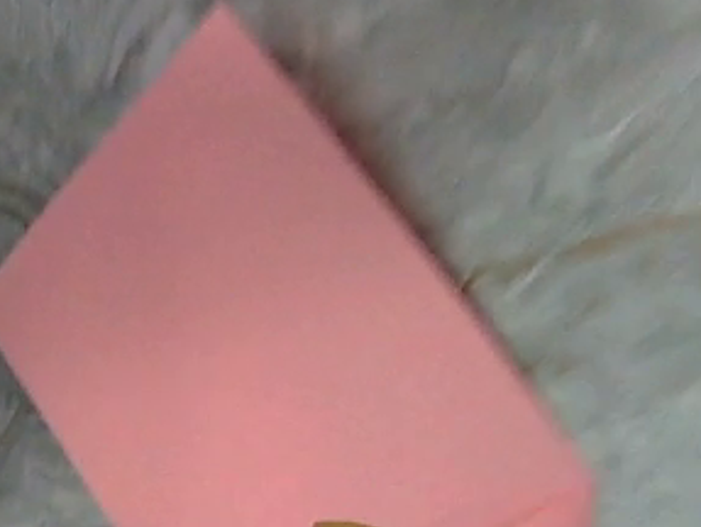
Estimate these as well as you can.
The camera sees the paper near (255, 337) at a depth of 6.9in.
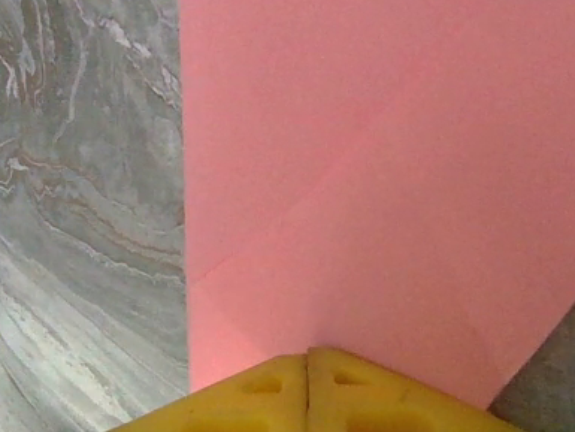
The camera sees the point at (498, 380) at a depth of 2.9in.
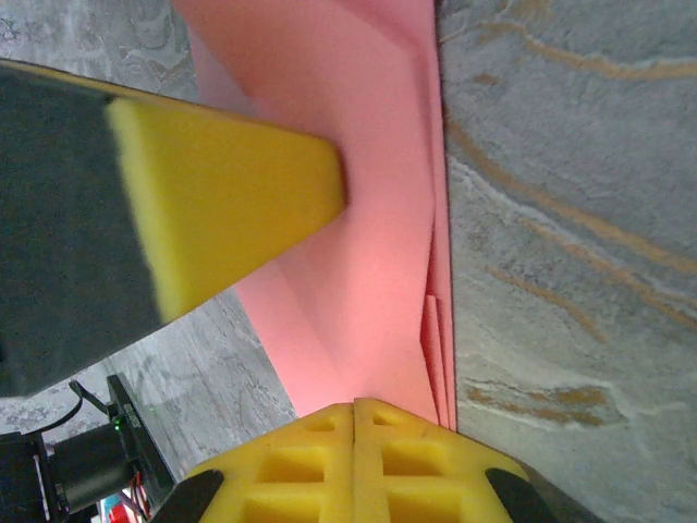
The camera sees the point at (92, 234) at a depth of 2.6in.
